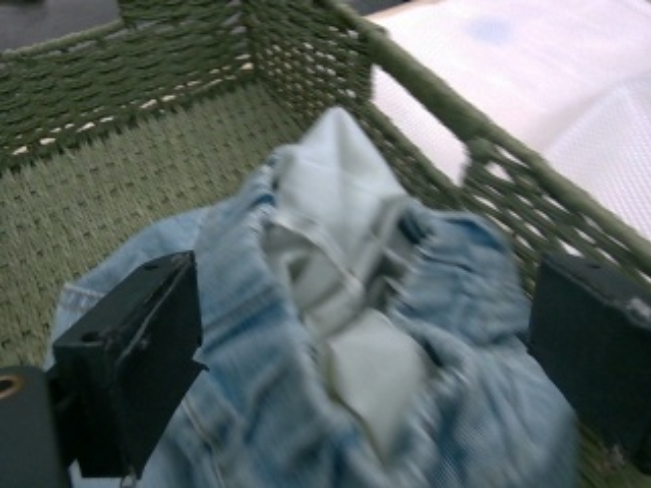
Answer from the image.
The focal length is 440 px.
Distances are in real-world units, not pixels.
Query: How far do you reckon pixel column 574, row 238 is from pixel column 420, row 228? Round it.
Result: about 7 cm
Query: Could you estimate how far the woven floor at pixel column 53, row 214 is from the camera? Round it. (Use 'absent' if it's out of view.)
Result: about 30 cm
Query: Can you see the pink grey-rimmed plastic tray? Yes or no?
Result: no
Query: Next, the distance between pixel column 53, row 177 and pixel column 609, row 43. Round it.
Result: about 51 cm
